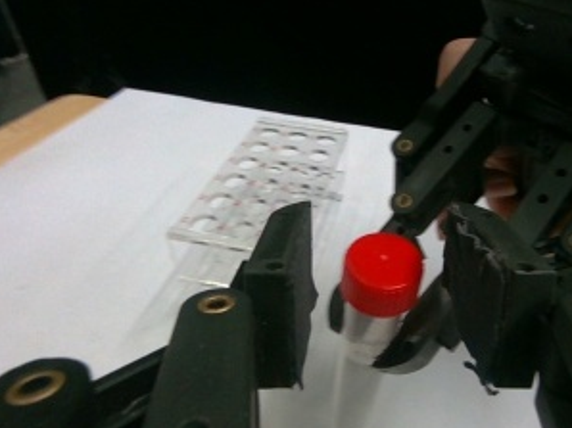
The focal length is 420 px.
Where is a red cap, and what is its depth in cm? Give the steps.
Location: (382, 273)
Endpoints: (374, 316), (389, 235)
Span in the image = √((389 − 374)² + (316 − 235)²) = 82 px
Physical span ≈ 2.2 cm
Depth = focal length × physical span ÷ span in the image = 420 × 2.2 ÷ 82 = 11.3 cm
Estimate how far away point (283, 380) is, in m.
0.08
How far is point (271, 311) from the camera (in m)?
0.07
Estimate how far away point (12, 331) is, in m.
0.27
